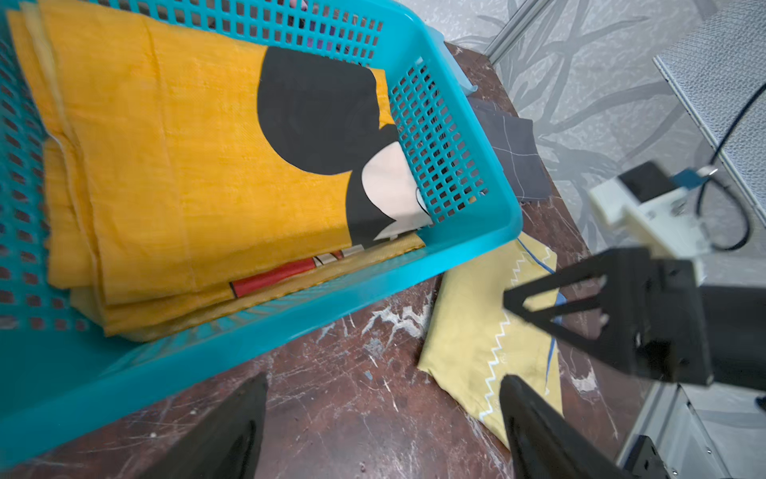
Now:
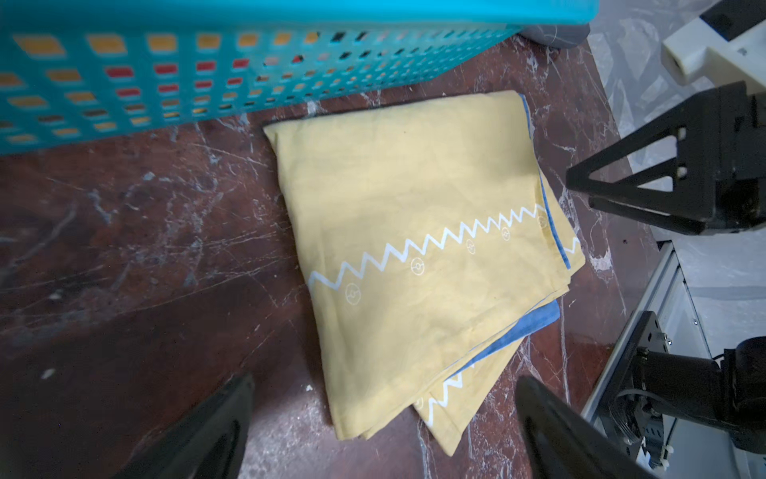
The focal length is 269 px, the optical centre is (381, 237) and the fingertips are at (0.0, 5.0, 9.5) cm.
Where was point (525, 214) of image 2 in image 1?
[504, 326]
